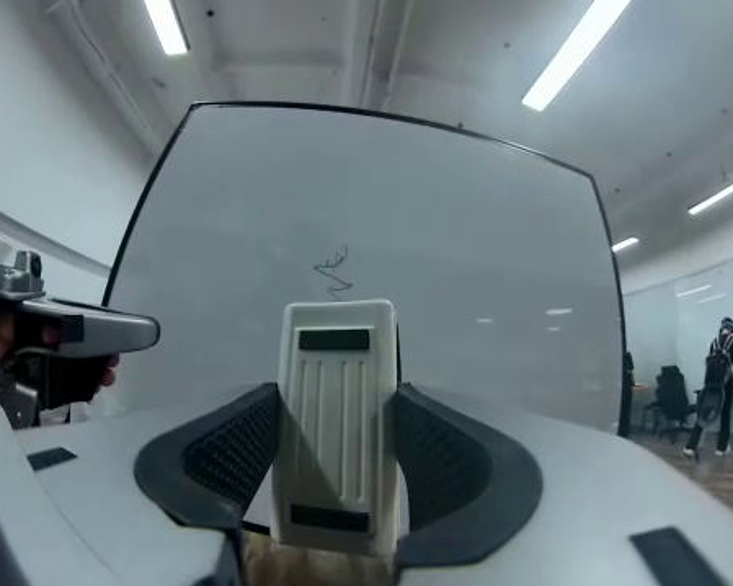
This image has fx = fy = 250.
Roughly how far is the white eraser at (340, 423) from the surface at (299, 389) in the actual scene?
[1] 76 millimetres [2] 22 millimetres [3] 41 millimetres
Answer:
[2] 22 millimetres
The white eraser at (340, 423) vs the surface at (129, 275), which is nearer the lens?
[1] the white eraser at (340, 423) [2] the surface at (129, 275)
Answer:
[1] the white eraser at (340, 423)
Work out how far the surface at (338, 240) is from the surface at (129, 275).
[1] 433 millimetres [2] 742 millimetres
Answer:
[1] 433 millimetres
Between the surface at (314, 293) and the surface at (488, 57), how far is it?
[1] 2664 millimetres [2] 5009 millimetres
Answer:
[1] 2664 millimetres
